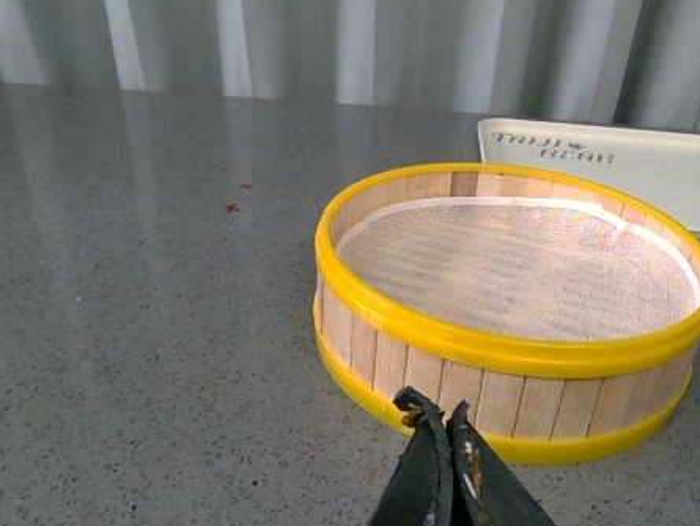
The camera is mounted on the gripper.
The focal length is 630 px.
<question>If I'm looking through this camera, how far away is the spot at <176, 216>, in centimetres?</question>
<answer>50.8 centimetres.</answer>
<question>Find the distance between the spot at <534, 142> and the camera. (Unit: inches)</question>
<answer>28.0 inches.</answer>
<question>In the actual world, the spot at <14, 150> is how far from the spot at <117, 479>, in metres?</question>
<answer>0.472 metres.</answer>
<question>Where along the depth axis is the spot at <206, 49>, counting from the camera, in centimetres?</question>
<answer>81.0 centimetres.</answer>
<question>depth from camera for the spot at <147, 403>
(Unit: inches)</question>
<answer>12.3 inches.</answer>
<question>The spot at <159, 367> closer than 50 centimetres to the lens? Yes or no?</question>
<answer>Yes.</answer>
